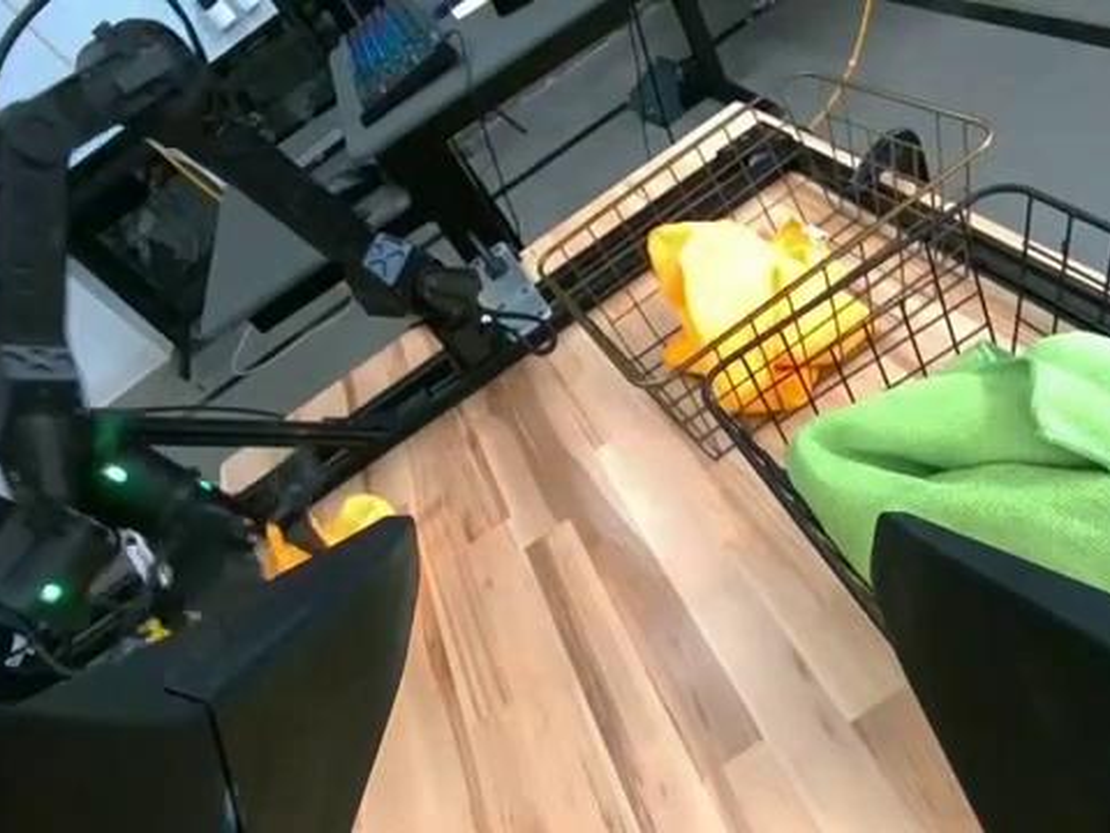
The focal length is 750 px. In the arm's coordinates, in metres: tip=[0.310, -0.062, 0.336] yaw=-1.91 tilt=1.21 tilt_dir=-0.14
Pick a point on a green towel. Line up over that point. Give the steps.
Green towel: pixel (1046, 463)
Where the gripper would land: below the image
Gap right in the image: about 0.100 m
Gap up in the image: about 0.152 m
Image right, in the arm's axes = (cos(yaw), sin(yaw)) = (cos(-1.91), sin(-1.91)) = (-0.333, -0.943)
Image up, in the arm's axes = (-sin(yaw), cos(yaw)) = (0.943, -0.333)
Move = gap right * image right + gap up * image up = 0.100 * (-0.333, -0.943) + 0.152 * (0.943, -0.333) = (0.110, -0.145) m
Target = tip + move = (0.310, -0.062) + (0.110, -0.145) = (0.420, -0.207) m
Length of the move = sqrt(0.110^2 + (-0.145)^2) = 0.182 m
Already lined up (within 0.02 m)? 0.182 >= 0.02, so no
